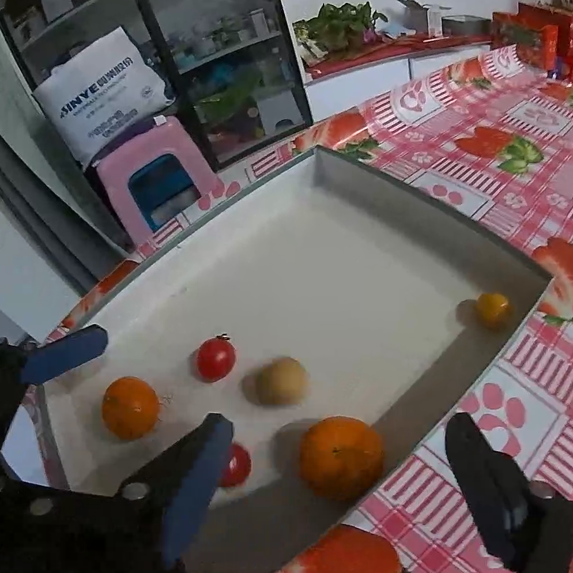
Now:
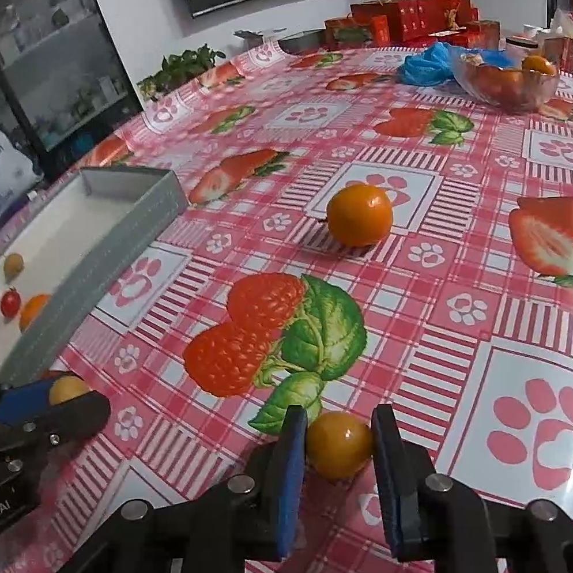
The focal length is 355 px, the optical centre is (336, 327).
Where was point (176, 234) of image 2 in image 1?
[533, 361]
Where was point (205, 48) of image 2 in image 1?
[367, 6]
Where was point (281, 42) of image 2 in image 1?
[445, 21]
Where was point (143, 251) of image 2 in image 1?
[487, 370]
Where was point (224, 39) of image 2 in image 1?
[386, 2]
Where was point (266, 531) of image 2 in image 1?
on the gripper
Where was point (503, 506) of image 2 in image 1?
on the gripper
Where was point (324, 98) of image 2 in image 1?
out of view
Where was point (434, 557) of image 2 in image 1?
on the gripper
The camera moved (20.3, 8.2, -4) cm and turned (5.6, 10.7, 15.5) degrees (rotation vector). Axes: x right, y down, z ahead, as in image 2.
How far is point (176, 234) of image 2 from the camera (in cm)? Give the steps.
Match in image 1: (533, 361)
Lens distortion: too large to triangulate
Depth by eye ~ 23.9 cm
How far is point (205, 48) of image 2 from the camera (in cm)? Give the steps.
Match in image 1: (367, 6)
Lens distortion: too large to triangulate
Depth by eye ~ 131.1 cm
